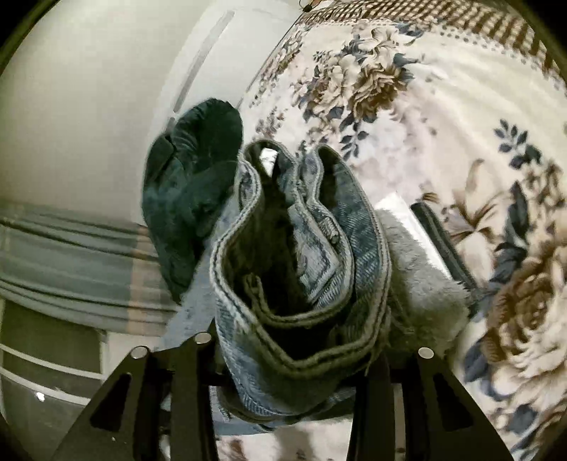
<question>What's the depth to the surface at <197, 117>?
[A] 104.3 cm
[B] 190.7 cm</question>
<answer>A</answer>
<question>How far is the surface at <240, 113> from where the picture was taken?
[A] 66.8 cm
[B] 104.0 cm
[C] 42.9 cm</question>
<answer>B</answer>
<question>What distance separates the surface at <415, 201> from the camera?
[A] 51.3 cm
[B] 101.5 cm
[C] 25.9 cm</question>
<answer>C</answer>
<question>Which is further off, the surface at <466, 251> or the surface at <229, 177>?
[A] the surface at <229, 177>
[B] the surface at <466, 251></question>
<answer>A</answer>
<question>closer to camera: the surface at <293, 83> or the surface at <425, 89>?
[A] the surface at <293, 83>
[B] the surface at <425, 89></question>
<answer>B</answer>
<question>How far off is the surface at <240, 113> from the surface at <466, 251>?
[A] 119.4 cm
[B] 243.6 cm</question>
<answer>A</answer>
